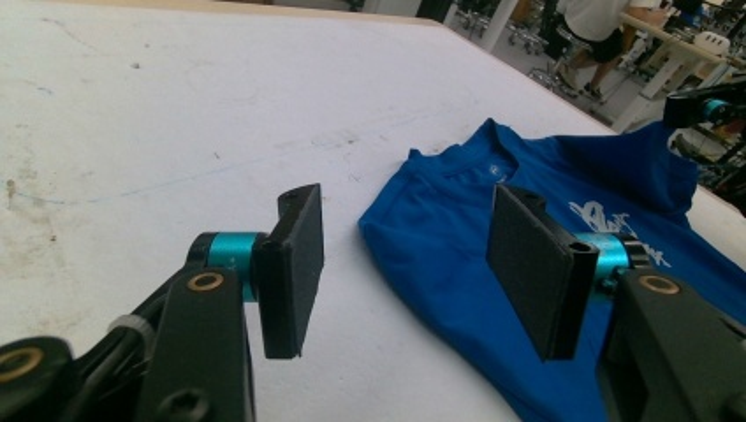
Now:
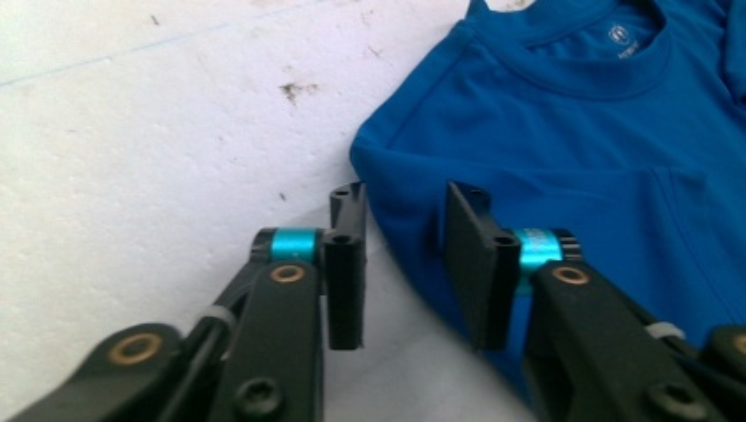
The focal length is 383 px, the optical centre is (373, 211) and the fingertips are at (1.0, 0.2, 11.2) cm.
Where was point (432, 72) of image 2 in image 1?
[393, 190]
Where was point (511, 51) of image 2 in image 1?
[436, 179]
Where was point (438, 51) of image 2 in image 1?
[396, 178]
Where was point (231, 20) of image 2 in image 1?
[264, 156]
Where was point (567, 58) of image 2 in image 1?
[468, 183]
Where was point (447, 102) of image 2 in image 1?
[405, 208]
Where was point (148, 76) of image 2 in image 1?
[219, 189]
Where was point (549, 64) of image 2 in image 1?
[459, 186]
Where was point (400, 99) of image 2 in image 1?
[378, 205]
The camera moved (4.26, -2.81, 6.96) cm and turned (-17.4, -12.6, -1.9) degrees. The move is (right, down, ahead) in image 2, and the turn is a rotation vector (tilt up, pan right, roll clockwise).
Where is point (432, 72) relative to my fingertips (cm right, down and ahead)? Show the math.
Same point in image 1: (393, 190)
Lens distortion: small
Without the rotation = (393, 190) rotated by (17.4, 12.6, 1.9) degrees = (488, 66)
Shift in x = 488 − 432 = 56 px
Pixels from centre = 488 − 373 = 115 px
Depth = (focal length × move right − pixels from centre × move ahead) / shift = (383 × 4.26 − 115 × 6.96) / 56 = (1631.58 − 800.4) / 56 = 831.18 / 56 = 14.8 cm
Right of the camera = (x − centre x) × depth / focal length = (432 − 373) × 14.8 / 383 = 2.3 cm
Down from the camera = (y − centre y) × depth / focal length = (72 − 211) × 14.8 / 383 = -5.4 cm
From the fingertips = (right, down, depth) − fingertips = (2.3, -5.4, 14.8) − (1.0, 0.2, 11.2) = (1.3, -5.6, 3.6) cm
Between the fingers? no
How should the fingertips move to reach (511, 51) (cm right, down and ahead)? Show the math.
Same point in image 1: (436, 179)
Lens distortion: small
Without the rotation = (436, 179) rotated by (17.4, 12.6, 1.9) degrees = (540, 52)
Shift in x = 540 − 511 = 29 px
Pixels from centre = 540 − 373 = 167 px
Depth = (focal length × move right − pixels from centre × move ahead) / shift = (383 × 4.26 − 167 × 6.96) / 29 = (1631.58 − 1162.32) / 29 = 469.26 / 29 = 16.2 cm
Right of the camera = (x − centre x) × depth / focal length = (511 − 373) × 16.2 / 383 = 5.8 cm
Down from the camera = (y − centre y) × depth / focal length = (51 − 211) × 16.2 / 383 = -6.8 cm
From the fingertips = (right, down, depth) − fingertips = (5.8, -6.8, 16.2) − (1.0, 0.2, 11.2) = (4.8, -7.0, 5.0) cm
Between the fingers? no
